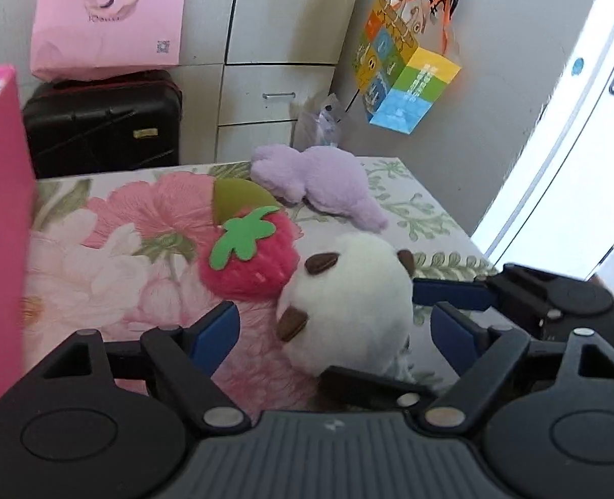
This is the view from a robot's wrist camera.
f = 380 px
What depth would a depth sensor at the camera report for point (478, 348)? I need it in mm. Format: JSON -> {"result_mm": 99}
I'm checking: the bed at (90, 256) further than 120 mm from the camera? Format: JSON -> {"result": true}
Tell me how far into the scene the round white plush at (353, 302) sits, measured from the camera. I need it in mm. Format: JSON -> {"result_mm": 176}
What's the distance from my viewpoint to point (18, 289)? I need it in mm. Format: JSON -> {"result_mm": 184}
